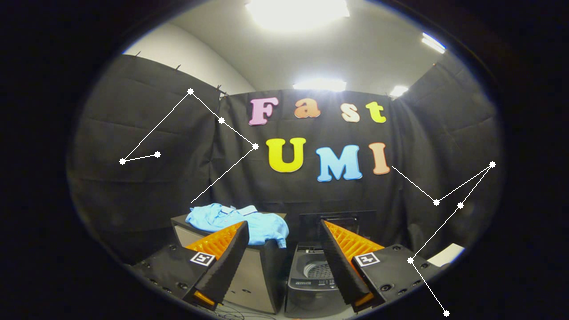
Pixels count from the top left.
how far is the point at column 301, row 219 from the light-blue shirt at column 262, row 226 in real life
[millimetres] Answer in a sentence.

It's about 240 millimetres.

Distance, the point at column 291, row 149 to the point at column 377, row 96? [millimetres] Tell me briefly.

roughly 1138 millimetres

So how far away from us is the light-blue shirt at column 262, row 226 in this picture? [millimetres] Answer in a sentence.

Its depth is about 386 millimetres.

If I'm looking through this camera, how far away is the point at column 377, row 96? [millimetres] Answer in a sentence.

I'd say 1152 millimetres.

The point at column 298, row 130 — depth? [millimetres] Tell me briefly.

Maybe 1193 millimetres.

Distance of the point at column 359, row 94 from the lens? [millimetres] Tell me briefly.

1183 millimetres, roughly.

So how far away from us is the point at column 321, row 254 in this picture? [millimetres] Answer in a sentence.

It's roughly 531 millimetres from the lens.

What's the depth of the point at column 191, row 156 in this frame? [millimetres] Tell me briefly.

921 millimetres or so.

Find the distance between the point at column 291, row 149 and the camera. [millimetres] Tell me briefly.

Looks like 1175 millimetres.

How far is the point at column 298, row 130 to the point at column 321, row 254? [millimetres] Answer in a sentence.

I get 1049 millimetres.

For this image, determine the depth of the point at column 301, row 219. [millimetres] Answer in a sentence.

It's about 578 millimetres away.

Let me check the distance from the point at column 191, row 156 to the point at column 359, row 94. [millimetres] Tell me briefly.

About 1654 millimetres.

